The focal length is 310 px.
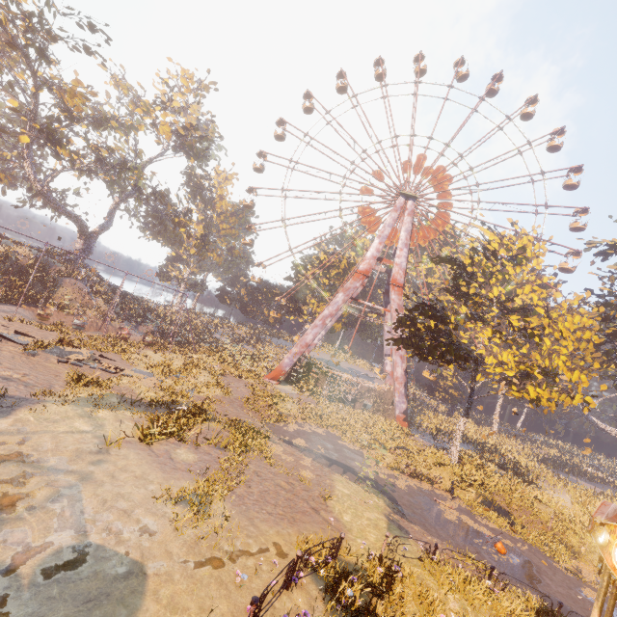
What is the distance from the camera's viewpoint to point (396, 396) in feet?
110

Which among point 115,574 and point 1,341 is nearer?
point 115,574

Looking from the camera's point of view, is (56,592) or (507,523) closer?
(56,592)

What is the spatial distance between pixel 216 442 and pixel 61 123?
34603 millimetres

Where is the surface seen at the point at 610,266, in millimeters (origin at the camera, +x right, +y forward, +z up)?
(30079, 30703, 4174)

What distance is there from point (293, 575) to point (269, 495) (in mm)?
4106

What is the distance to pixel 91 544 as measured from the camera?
23.2 ft

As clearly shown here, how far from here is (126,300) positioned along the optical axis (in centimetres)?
3972

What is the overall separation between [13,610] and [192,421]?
10004mm

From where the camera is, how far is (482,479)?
850 inches

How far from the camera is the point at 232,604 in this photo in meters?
6.81

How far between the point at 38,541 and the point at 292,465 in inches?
395

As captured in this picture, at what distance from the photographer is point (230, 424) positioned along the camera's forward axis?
654 inches

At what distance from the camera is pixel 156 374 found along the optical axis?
22.1m

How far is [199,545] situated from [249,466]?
5.17m

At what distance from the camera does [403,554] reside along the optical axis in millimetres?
10711

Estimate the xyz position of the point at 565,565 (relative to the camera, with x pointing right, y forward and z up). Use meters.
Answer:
(13.25, 15.91, -13.25)

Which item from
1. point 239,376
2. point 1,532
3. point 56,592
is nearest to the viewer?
point 56,592

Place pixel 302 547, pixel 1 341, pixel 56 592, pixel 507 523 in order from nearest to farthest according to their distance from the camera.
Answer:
pixel 56 592 < pixel 302 547 < pixel 1 341 < pixel 507 523

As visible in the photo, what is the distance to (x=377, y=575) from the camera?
8.96m

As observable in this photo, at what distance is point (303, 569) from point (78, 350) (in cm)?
1951

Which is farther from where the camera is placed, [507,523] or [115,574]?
[507,523]

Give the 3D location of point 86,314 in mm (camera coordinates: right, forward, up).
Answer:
(-22307, 30969, -629)
